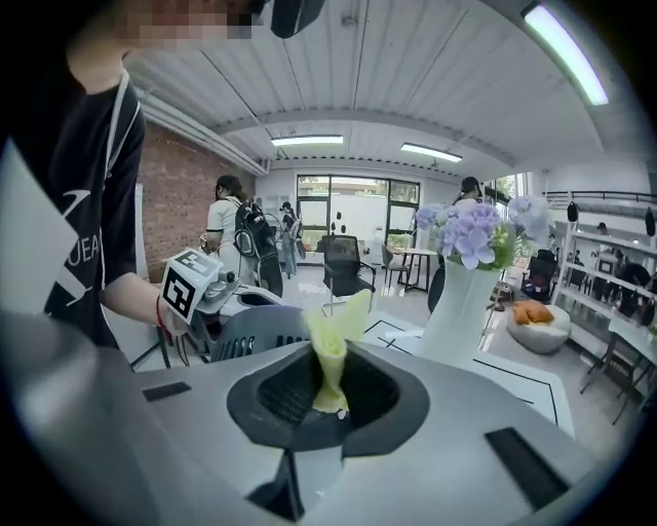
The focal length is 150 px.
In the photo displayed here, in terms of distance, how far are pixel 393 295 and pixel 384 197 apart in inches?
111.56

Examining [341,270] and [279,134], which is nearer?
[341,270]

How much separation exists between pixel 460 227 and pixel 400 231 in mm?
4642

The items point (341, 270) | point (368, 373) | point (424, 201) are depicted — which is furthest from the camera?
point (424, 201)

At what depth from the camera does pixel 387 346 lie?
14.47 inches

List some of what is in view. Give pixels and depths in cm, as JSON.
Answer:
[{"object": "cloth", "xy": [331, 361], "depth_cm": 8.0}]

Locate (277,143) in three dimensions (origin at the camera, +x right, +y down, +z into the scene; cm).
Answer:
(-91.8, -205.1, 215.6)

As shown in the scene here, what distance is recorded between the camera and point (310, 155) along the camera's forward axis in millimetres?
3418

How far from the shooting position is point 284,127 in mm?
2199

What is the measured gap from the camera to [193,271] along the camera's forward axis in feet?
0.525

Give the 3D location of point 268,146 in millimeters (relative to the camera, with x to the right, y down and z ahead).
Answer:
(-1430, -2659, 2855)

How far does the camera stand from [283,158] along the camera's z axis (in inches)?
139.58

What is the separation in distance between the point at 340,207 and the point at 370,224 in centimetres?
96.5

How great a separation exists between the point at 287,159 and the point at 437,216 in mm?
4544

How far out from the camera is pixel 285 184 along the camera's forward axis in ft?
12.521

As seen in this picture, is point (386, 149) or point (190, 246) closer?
point (190, 246)

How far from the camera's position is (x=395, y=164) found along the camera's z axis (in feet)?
11.535

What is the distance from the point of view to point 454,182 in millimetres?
3498
